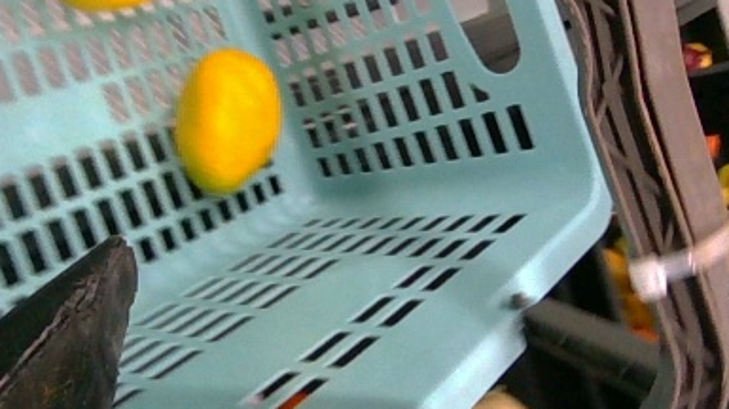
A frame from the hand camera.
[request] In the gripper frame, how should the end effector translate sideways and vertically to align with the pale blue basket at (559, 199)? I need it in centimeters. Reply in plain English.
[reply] You'd move 8.6cm to the right and 15.5cm down.
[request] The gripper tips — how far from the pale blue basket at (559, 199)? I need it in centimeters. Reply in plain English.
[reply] About 28.7cm.
